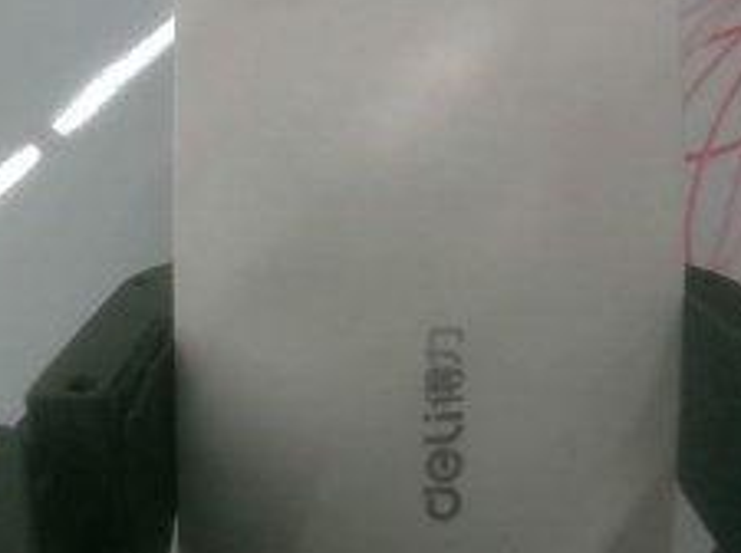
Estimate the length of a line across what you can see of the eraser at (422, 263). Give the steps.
Real span: about 6.0 cm
Edge pixels: (176, 263), (680, 263)
Span in the image = 680 - 176 = 504 px
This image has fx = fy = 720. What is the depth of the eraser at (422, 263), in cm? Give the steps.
Depth = focal length * real span / span in the image = 720 * 6.0 / 504 = 8.6 cm
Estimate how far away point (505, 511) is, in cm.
8.4
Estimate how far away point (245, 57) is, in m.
0.08
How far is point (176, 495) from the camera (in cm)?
8.5
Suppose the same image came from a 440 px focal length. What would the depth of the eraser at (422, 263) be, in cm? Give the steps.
Depth = focal length * real span / span in the image = 440 * 6.0 / 504 = 5.2 cm
